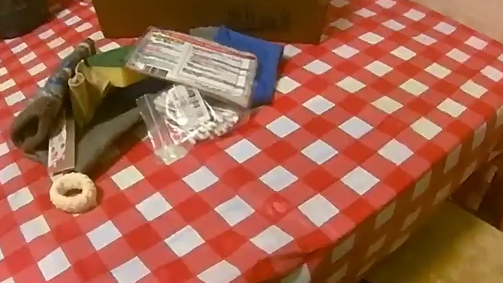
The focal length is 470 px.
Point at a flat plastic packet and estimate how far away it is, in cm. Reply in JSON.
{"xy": [198, 65], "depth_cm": 51.2}
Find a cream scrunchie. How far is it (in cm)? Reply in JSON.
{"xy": [73, 191], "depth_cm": 47.1}
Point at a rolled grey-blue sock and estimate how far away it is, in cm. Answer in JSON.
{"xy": [46, 102], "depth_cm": 46.9}
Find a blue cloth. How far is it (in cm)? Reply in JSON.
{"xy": [263, 62], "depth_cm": 54.6}
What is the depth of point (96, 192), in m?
0.47
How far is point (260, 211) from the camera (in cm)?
41.1
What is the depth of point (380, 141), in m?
0.44
